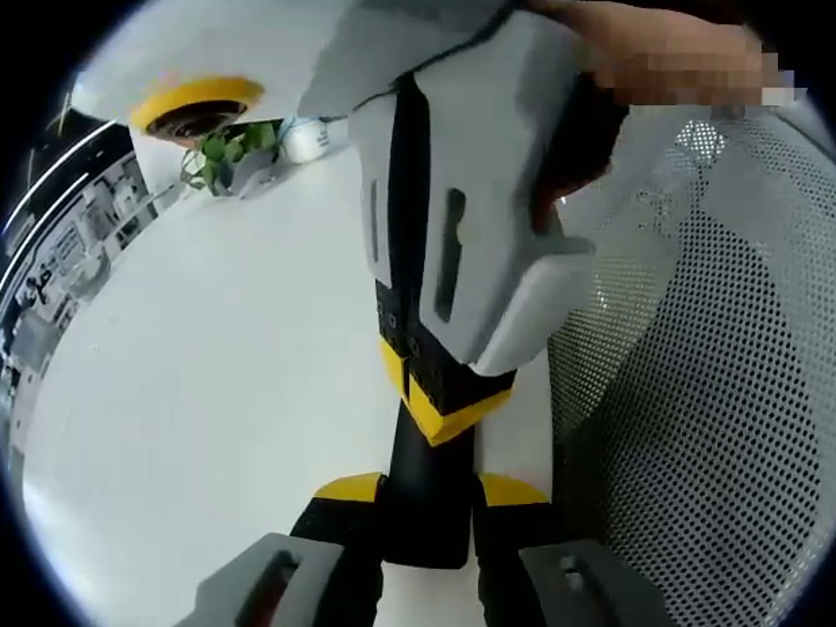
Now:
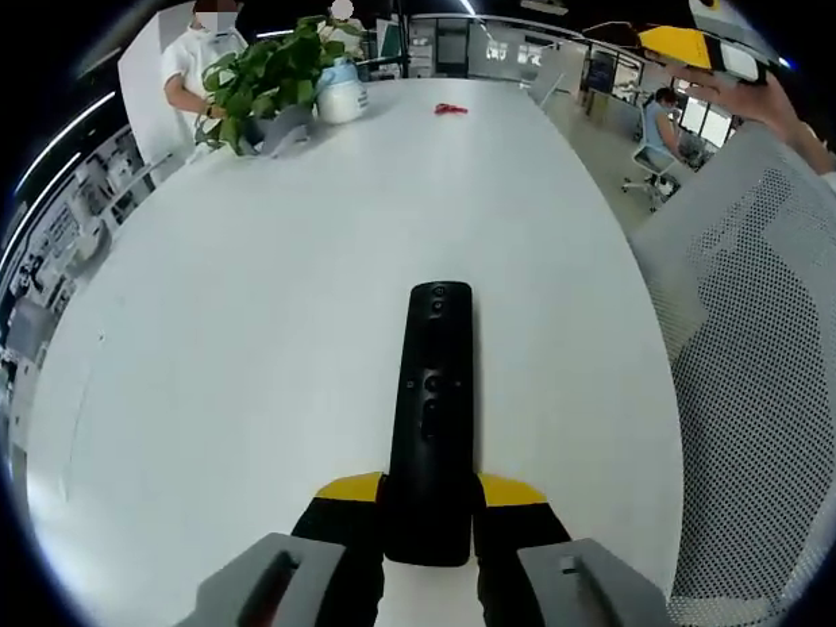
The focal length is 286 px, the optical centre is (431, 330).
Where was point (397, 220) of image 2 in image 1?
[305, 252]
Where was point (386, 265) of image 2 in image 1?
[283, 290]
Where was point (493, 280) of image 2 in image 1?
[359, 297]
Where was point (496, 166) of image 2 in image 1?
hidden
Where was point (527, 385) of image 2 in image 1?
[356, 389]
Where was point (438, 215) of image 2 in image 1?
[338, 244]
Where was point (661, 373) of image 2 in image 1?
[533, 383]
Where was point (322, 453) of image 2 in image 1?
[206, 430]
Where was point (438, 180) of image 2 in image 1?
[354, 212]
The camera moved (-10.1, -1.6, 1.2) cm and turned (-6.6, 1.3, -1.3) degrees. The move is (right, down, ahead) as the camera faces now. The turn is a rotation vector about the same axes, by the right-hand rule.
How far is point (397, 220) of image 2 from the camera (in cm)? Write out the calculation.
In image 1: (305, 252)
Lens distortion: too large to triangulate
Estimated depth ~ 23.4 cm
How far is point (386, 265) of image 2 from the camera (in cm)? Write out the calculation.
In image 1: (283, 290)
Lens distortion: too large to triangulate
Estimated depth ~ 20.3 cm
